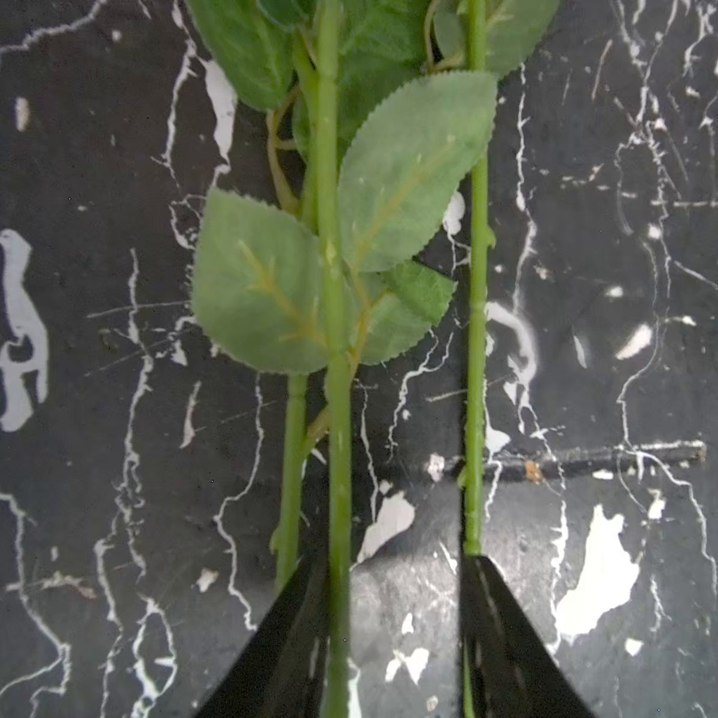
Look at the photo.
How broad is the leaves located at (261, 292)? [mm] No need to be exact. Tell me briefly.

Around 28 millimetres across.

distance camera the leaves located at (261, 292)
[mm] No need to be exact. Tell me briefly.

Maybe 92 millimetres.

